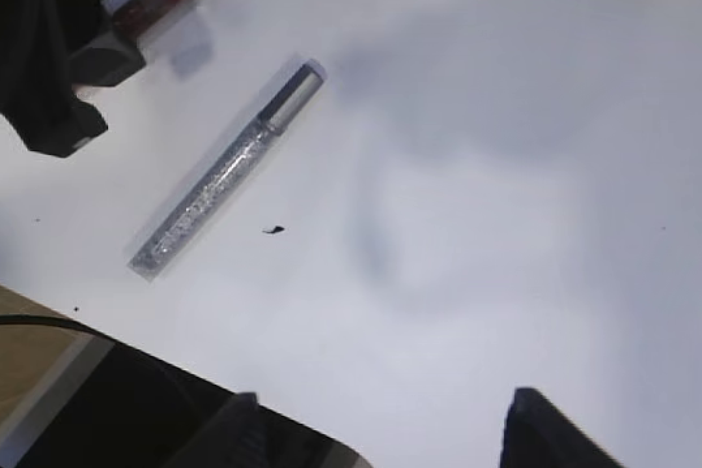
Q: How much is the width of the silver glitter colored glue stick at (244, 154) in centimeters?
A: Around 1.5 centimetres, I'd say.
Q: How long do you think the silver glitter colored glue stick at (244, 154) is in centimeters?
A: About 12.8 centimetres.
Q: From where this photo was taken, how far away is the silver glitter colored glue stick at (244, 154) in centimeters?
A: Looks like 29.4 centimetres.
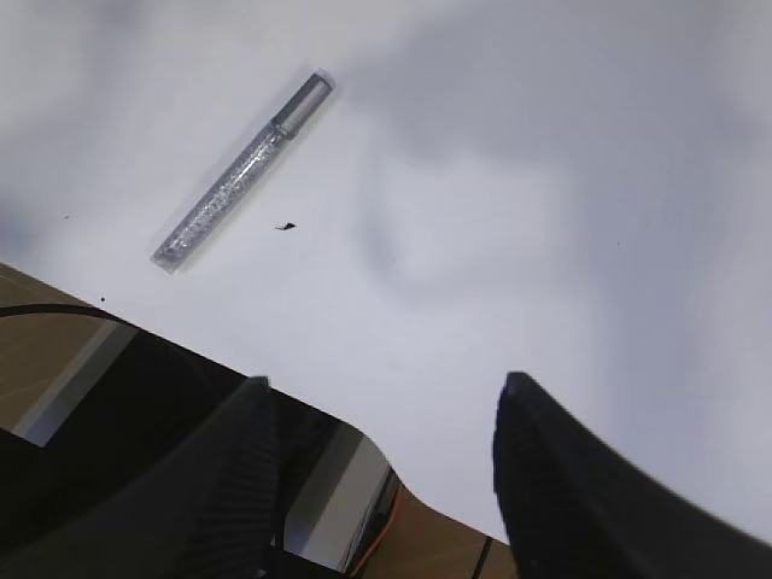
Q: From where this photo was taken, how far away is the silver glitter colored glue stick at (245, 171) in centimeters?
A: Looks like 29.7 centimetres.
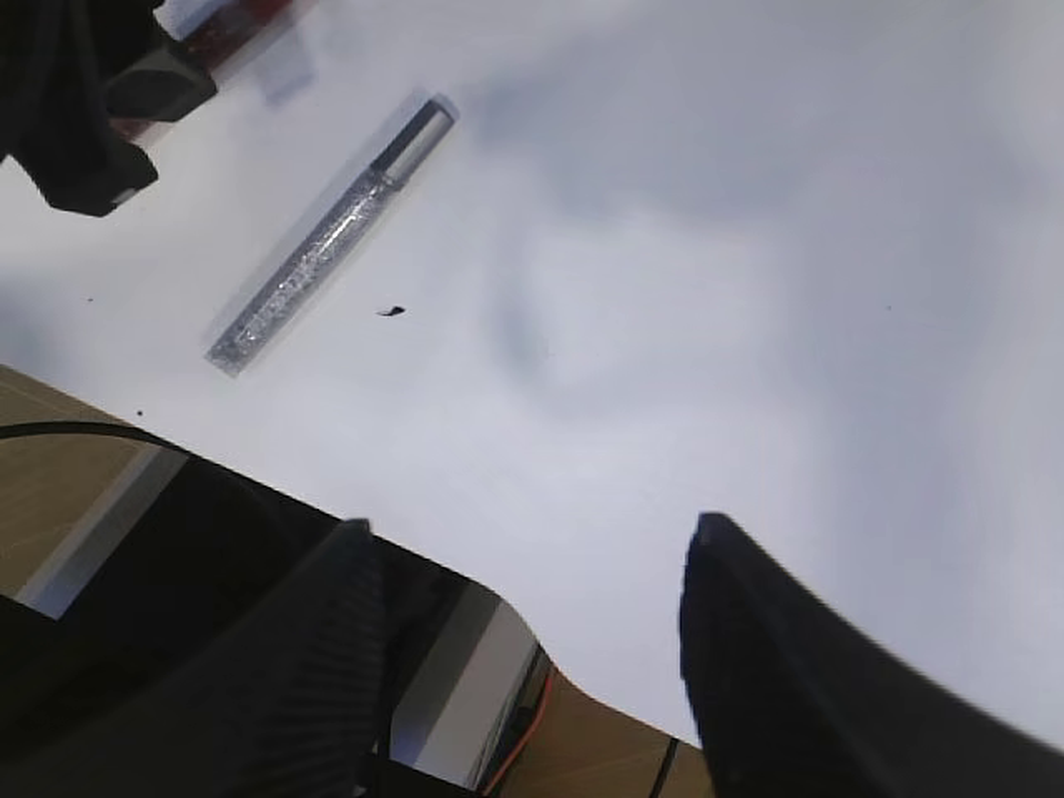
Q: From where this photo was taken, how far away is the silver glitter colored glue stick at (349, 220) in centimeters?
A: Looks like 29.4 centimetres.
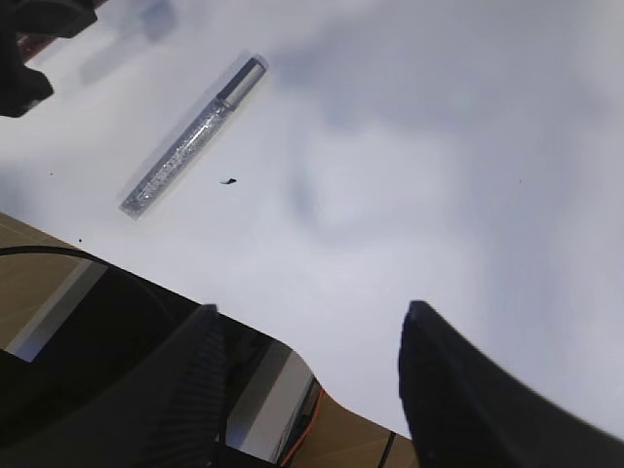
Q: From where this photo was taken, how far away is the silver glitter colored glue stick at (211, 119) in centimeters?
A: Looks like 29.3 centimetres.
